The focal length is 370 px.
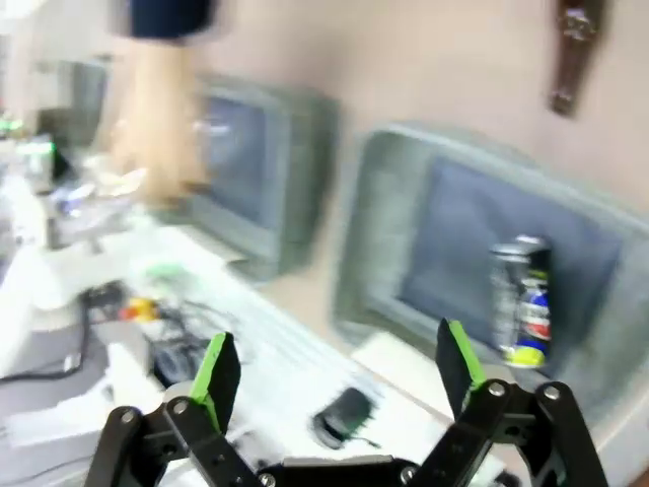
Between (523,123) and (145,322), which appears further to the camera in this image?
(145,322)

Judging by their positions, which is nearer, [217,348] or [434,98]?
[217,348]

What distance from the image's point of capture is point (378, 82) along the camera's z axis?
14.75 inches

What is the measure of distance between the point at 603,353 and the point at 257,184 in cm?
46.5

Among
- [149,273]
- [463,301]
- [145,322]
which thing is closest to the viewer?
[463,301]

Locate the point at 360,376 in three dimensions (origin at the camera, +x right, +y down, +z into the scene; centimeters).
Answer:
(6.6, 23.1, 65.3)

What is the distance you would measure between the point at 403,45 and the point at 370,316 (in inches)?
12.00

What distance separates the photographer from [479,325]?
36.8cm

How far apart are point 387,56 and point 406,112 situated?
67 millimetres

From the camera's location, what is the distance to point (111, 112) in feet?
2.295

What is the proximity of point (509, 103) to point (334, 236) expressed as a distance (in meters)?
0.254

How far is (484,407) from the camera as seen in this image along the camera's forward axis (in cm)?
9.2

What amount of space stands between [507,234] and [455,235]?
55 millimetres

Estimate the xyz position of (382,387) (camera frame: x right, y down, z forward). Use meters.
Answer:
(0.104, 0.242, 0.625)

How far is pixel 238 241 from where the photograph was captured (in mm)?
521

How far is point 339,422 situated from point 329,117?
1.647 ft

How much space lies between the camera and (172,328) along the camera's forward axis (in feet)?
3.173

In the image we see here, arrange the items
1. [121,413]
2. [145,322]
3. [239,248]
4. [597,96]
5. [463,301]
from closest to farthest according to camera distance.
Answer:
[121,413] < [597,96] < [463,301] < [239,248] < [145,322]

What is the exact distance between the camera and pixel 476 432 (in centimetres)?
8.2

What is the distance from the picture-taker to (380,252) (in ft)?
1.305

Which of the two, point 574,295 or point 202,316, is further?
point 202,316

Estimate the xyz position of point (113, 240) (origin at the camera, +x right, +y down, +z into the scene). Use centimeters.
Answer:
(-53.3, -2.6, 82.9)

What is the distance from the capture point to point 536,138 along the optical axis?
0.300 m
